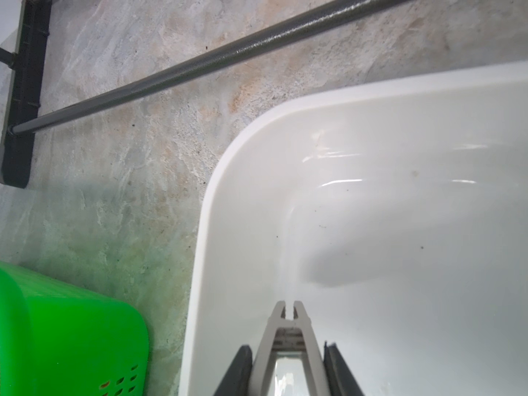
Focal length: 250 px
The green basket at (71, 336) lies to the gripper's left.
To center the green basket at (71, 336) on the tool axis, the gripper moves 13.0 cm left and 3.3 cm down.
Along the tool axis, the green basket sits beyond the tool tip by 3.6 cm.
